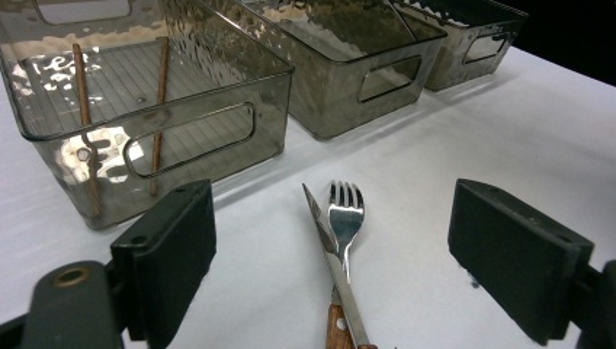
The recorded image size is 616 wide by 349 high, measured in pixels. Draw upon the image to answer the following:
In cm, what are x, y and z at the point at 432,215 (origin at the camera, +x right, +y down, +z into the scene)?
(9.5, 3.1, 24.0)

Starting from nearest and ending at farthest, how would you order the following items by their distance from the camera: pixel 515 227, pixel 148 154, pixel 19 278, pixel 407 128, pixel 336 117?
pixel 515 227 < pixel 19 278 < pixel 148 154 < pixel 336 117 < pixel 407 128

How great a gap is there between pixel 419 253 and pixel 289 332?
10.2 cm

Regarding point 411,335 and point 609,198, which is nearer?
point 411,335

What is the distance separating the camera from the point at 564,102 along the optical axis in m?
0.406

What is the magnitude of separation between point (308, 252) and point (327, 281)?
0.023 meters

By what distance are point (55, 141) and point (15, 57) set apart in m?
0.265

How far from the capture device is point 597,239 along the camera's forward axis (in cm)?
24.3

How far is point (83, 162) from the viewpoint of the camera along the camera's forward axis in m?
0.160

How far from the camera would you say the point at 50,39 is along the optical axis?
326 millimetres

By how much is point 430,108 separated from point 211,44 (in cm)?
24.2

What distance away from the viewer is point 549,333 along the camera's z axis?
0.067m

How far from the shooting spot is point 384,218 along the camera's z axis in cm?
23.3

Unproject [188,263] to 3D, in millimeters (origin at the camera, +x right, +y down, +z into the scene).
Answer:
(-30, 22, 78)

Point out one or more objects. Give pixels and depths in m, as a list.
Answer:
- wooden-handled knife [324, 243]: 0.200 m
- fork [346, 215]: 0.212 m

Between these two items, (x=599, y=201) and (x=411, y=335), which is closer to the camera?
(x=411, y=335)

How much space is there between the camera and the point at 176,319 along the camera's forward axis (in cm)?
7.1

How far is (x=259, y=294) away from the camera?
0.182m
